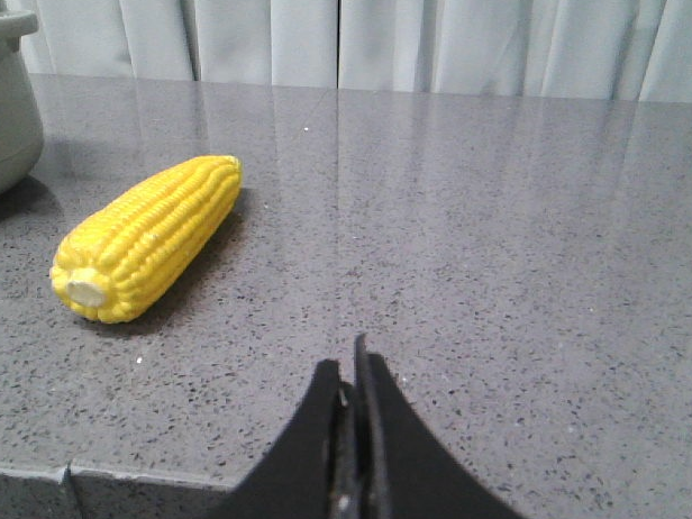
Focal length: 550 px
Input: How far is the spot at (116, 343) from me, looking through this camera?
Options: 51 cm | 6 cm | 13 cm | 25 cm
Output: 25 cm
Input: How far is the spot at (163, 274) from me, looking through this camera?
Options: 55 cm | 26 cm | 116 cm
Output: 26 cm
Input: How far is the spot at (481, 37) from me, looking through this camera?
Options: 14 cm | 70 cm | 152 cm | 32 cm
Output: 70 cm
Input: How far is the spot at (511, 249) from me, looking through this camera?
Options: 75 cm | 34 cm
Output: 34 cm
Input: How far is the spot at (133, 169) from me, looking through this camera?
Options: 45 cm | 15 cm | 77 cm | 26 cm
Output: 45 cm
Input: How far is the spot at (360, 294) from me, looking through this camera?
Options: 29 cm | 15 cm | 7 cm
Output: 29 cm
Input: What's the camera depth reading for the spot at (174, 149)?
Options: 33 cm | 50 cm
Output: 50 cm
